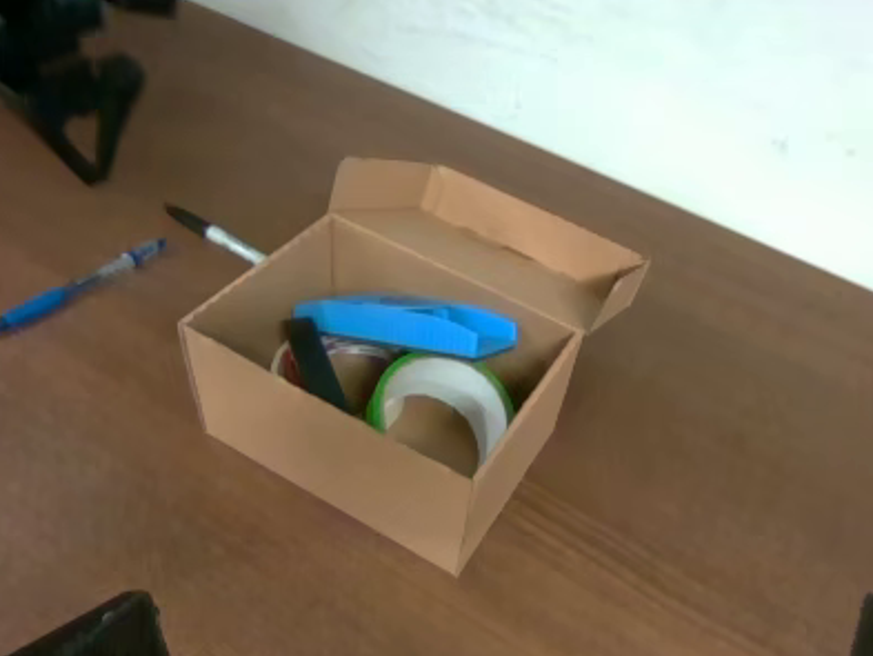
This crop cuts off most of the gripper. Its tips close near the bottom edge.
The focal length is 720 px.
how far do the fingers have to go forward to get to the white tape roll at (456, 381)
342 mm.
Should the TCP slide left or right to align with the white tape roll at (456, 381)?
Left.
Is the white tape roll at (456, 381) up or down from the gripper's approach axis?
Down.
